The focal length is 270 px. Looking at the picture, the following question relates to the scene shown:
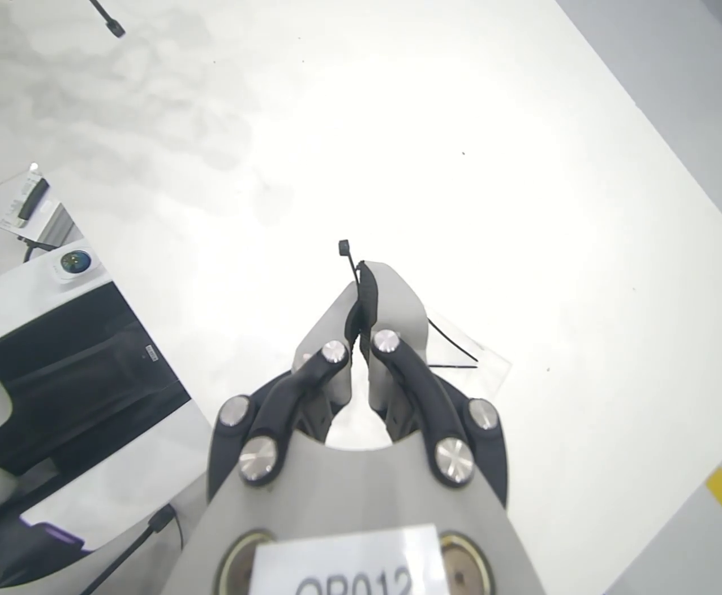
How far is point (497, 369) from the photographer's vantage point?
254mm

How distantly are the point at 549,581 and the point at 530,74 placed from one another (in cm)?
53.1

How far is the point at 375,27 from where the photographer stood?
27.3 cm

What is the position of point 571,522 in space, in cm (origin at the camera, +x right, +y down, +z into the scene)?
(20.2, 21.4, 24.6)

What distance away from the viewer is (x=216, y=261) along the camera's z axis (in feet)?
0.80

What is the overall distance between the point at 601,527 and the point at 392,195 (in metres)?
0.39

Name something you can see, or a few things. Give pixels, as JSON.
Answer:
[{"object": "white sticker", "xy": [349, 559]}, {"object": "spare tie", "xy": [454, 342]}, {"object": "zip tie", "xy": [345, 251]}, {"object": "clear plastic bag", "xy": [492, 367]}]

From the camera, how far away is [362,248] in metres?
0.26

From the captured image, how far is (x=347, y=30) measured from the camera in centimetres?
27.0

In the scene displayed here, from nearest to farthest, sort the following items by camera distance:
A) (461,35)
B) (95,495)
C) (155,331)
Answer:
(155,331)
(461,35)
(95,495)

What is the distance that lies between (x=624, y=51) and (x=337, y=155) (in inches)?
15.59

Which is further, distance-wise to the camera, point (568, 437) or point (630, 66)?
point (630, 66)

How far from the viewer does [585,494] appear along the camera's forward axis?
249 millimetres

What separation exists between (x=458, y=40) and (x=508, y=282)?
288 millimetres

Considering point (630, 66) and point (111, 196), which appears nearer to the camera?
point (111, 196)

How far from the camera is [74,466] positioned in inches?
21.17

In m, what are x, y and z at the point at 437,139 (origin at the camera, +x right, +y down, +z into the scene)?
(0.085, -0.174, 0.270)

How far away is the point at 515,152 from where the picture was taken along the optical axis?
27.4 cm
